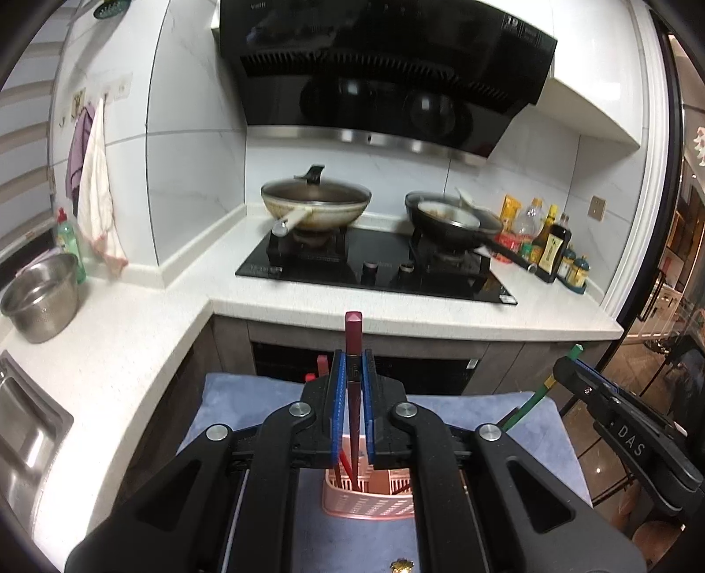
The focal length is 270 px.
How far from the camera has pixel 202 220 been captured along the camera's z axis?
0.702 m

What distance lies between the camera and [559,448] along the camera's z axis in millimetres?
337

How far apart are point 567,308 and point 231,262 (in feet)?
3.473

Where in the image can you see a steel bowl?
[39,299]

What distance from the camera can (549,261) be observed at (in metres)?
0.818

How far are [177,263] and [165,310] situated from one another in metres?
0.151

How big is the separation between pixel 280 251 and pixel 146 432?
1.867ft

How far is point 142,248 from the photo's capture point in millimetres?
486

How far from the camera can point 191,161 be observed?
1.858ft

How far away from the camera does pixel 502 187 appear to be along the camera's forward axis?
96.6 cm

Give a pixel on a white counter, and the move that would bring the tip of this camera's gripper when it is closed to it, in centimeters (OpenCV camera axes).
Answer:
(396, 308), offset (9.7, 1.5, 46.6)

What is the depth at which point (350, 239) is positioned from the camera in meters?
0.901

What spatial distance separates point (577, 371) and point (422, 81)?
0.831 m

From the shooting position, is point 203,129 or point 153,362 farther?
point 203,129

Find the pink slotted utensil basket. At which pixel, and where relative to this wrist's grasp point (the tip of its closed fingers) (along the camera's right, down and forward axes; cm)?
(369, 502), offset (1.7, 17.9, 7.5)

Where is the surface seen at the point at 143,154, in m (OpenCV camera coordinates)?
(-0.428, -0.268, 0.381)

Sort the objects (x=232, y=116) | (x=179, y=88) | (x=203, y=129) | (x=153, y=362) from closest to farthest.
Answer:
(x=153, y=362)
(x=179, y=88)
(x=203, y=129)
(x=232, y=116)

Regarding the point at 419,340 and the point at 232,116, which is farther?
the point at 232,116

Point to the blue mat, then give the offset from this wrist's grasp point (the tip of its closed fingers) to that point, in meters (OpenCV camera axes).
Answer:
(238,401), offset (-0.192, 0.158, 0.265)

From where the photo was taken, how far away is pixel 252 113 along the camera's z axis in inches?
29.63

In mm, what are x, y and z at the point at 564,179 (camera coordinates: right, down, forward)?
(997, -505, 914)

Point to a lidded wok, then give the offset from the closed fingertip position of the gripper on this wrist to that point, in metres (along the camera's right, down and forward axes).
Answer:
(315,207), offset (-0.091, -0.227, 0.509)

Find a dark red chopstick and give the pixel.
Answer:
[354, 335]
